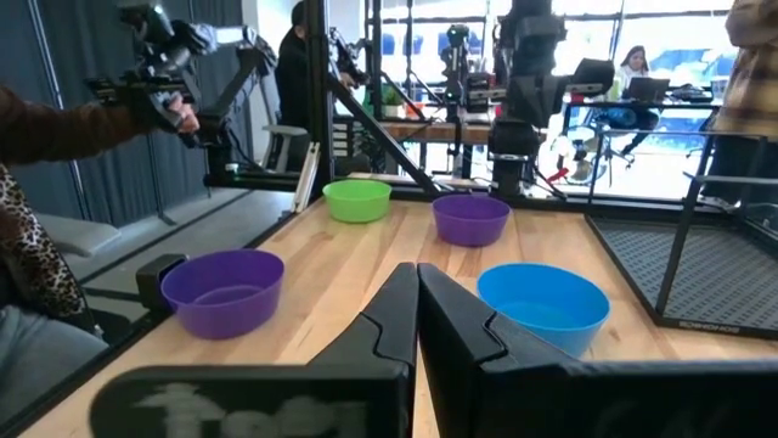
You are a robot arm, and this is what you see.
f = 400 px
Question: State whether the bright blue bowl at pixel x=543, y=297 appears to the right or left of the fingertips in the image.
Answer: right

Question: If the robot picked up the bright blue bowl at pixel x=543, y=297, which horizontal direction would it need to carry it to reach the purple bowl at pixel x=220, y=287?
Answer: left

